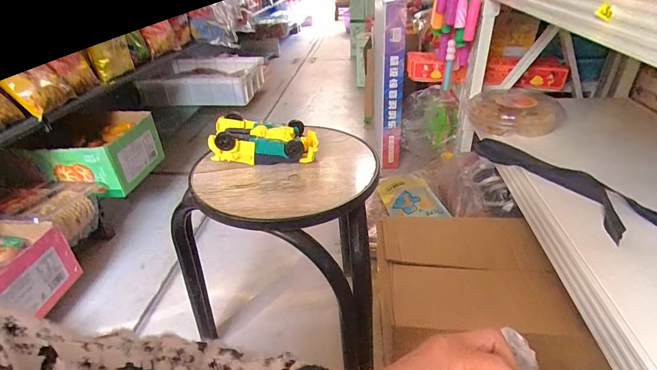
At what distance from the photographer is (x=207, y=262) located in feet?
3.348

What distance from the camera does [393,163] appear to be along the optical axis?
4.443 feet

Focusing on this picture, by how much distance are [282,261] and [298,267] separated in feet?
0.162

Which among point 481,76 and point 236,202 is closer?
point 236,202

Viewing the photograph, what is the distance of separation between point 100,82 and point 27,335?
1152 millimetres

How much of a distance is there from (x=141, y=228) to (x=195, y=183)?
738mm

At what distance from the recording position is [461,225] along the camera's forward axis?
70.7 cm

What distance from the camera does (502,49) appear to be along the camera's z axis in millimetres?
1069

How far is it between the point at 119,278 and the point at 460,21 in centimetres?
111.0

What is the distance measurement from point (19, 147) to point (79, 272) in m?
0.398

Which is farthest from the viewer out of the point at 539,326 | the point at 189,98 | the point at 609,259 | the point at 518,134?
the point at 189,98

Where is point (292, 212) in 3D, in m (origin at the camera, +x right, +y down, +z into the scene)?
(-0.045, 0.034, 0.448)

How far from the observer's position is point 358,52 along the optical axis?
2392 millimetres

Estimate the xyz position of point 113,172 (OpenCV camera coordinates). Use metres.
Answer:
(-0.592, -0.034, 0.994)

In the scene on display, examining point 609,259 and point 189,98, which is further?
point 189,98

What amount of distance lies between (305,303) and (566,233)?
0.568 metres

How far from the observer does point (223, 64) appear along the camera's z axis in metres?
2.051

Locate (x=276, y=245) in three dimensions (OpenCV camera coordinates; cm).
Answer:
(-14.1, 16.2, 96.8)

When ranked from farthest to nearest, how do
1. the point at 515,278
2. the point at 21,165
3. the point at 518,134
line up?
the point at 21,165
the point at 518,134
the point at 515,278

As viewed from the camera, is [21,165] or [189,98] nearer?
[21,165]

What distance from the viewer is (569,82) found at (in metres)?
0.969

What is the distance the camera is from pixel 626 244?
48.1 centimetres

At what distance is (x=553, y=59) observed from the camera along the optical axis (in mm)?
924
